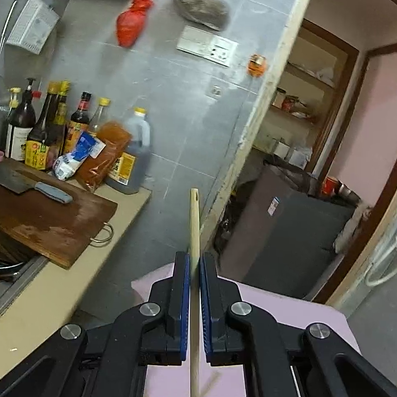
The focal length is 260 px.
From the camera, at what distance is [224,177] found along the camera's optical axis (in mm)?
824

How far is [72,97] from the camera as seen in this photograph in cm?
73.8

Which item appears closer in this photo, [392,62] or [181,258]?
[181,258]

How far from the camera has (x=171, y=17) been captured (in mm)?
640

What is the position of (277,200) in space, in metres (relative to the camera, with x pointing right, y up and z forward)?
(0.415, -0.013, 1.295)

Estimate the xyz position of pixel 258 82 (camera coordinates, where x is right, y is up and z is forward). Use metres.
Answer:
(0.185, 0.354, 0.709)

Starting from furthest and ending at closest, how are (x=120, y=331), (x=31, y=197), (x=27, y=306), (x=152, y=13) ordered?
1. (x=152, y=13)
2. (x=31, y=197)
3. (x=27, y=306)
4. (x=120, y=331)

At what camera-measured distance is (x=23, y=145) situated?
0.603 metres

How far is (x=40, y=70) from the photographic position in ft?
2.158

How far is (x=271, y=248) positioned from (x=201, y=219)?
0.592 metres

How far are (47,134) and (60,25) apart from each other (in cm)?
43.8

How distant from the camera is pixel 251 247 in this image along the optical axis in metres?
1.429

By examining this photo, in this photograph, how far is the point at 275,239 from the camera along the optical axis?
50.37 inches

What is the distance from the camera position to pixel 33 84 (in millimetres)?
568

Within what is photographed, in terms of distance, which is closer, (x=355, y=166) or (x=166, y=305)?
(x=166, y=305)

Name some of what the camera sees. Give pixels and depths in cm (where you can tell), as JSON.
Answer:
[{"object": "cleaver", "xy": [27, 182], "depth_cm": 52.0}, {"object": "open doorway", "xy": [363, 136], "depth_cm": 144.7}, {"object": "pink table", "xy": [301, 316], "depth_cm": 52.1}, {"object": "ladle", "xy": [194, 228]}]

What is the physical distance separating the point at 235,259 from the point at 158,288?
1556mm

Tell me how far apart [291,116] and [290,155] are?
1.158ft
